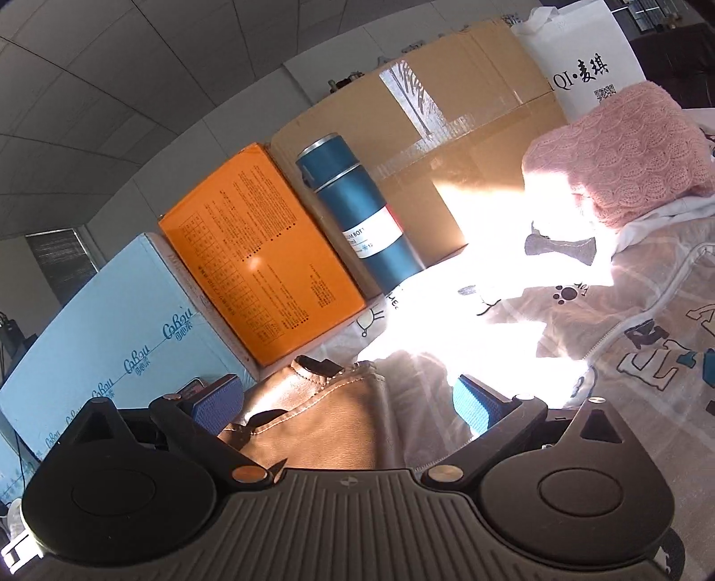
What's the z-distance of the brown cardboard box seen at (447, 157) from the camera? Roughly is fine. The depth is 42cm.
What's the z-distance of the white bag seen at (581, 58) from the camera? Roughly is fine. The depth is 34cm.
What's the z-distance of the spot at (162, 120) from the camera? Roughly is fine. The depth is 281cm.
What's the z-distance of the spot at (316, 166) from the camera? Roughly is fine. The depth is 36cm.
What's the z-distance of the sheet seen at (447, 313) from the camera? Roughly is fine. The depth is 29cm.
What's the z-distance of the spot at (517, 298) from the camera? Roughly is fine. The depth is 26cm.
